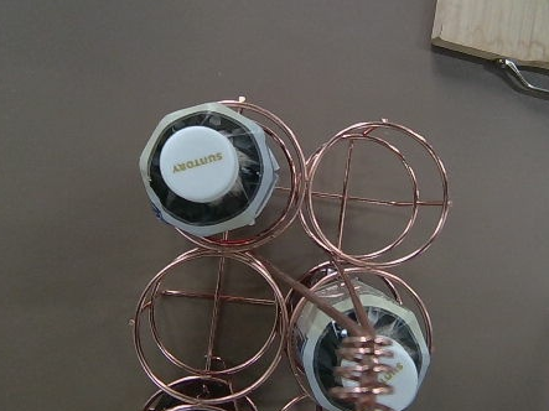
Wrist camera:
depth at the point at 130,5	44 centimetres.
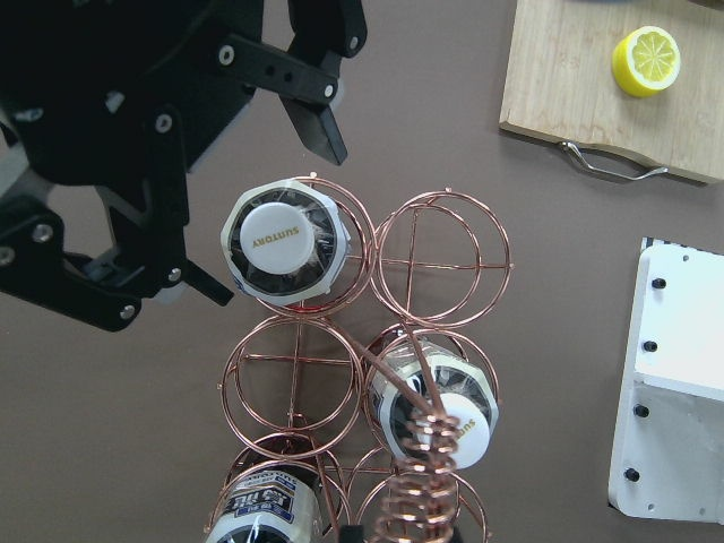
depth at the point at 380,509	44 centimetres.
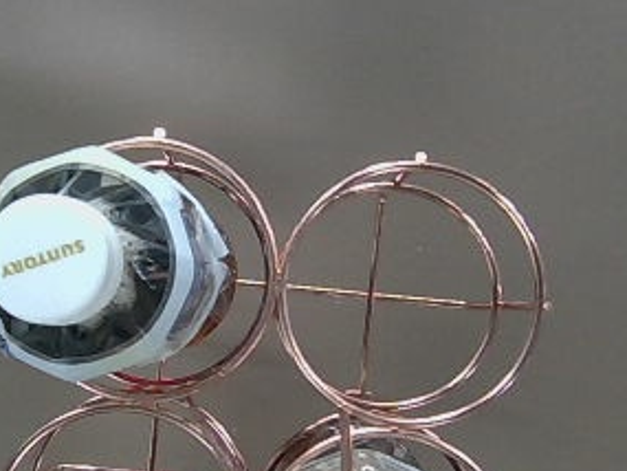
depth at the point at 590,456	53 centimetres.
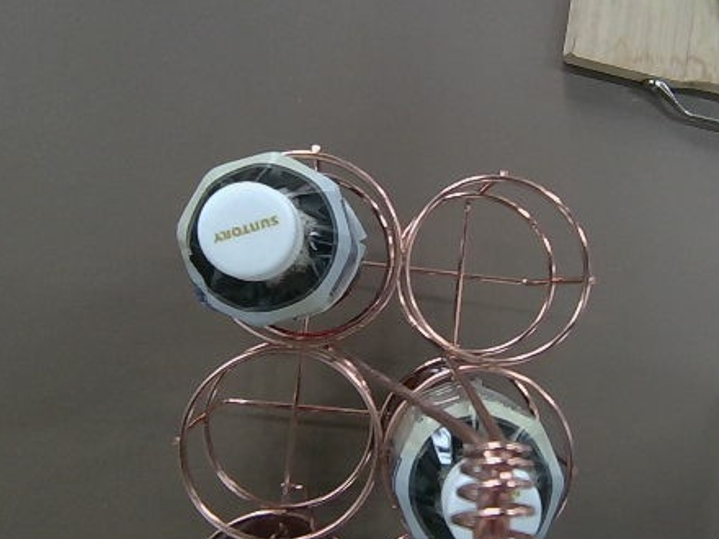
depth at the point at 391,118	49 centimetres.
